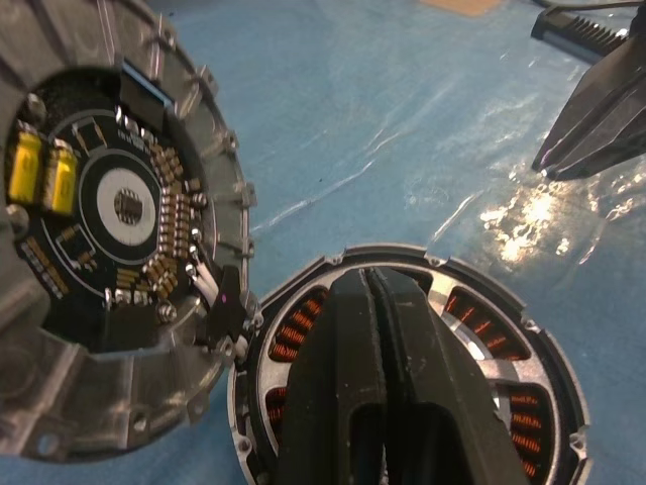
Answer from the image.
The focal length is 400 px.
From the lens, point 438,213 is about 22cm away.
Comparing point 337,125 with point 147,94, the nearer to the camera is point 147,94.
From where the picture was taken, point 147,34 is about 8cm away.
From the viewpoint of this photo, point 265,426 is 10cm away.
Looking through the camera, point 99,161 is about 8cm away.
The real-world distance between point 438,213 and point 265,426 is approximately 15cm.
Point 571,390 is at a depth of 11cm.
